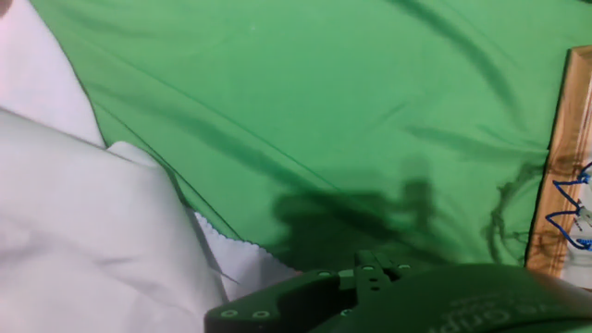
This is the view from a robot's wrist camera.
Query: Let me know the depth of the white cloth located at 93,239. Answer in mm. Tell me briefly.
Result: It's roughly 264 millimetres from the lens.
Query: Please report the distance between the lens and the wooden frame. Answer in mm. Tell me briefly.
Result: I'd say 370 millimetres.
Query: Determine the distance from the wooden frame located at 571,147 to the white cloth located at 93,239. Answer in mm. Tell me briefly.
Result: My estimate is 388 millimetres.
